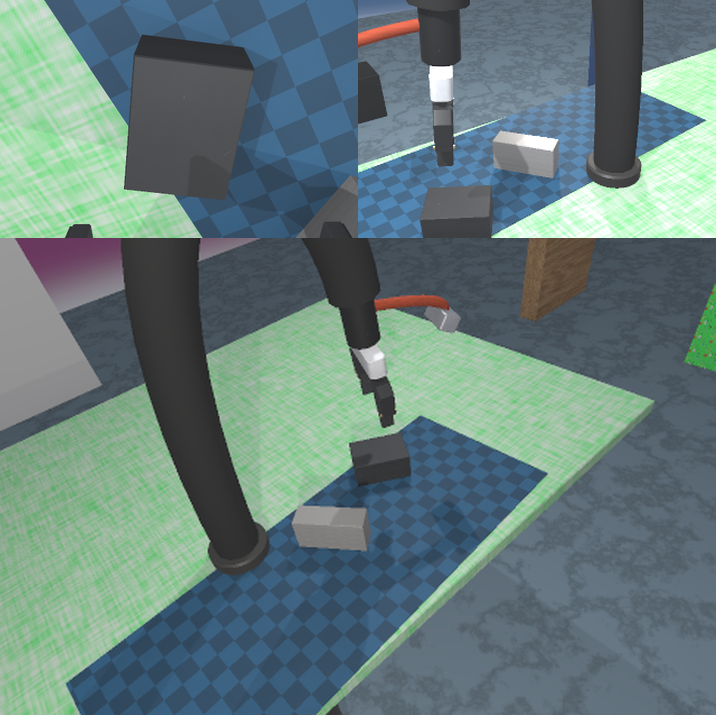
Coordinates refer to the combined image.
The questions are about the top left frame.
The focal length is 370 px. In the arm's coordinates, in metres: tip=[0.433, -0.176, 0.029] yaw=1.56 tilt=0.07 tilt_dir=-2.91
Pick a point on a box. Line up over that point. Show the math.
Box: pixel (185, 116)
Where the gripper would land: (198, 127)
Gap right in the picture ≈ -0.008 m
Gap up in the picture ≈ 0.008 m
Picture right, in the arm's axes = (cos(yaw), sin(yaw)) = (cos(1.56), sin(1.56)) = (0.011, 1.000)
Picture up, in the arm's axes = (-sin(yaw), cos(yaw)) = (-1.000, 0.011)
Move = gap right × picture right + gap up × picture up = -0.008 × (0.011, 1.000) + 0.008 × (-1.000, 0.011) = (-0.008, -0.008) m
Goal = tip + move = (0.433, -0.176) + (-0.008, -0.008) = (0.425, -0.184) m
Length of the move = √((-0.008)² + (-0.008)²) = 0.011 m
Lined up to begin with (within 0.02 m)? 0.011 < 0.02, so yes
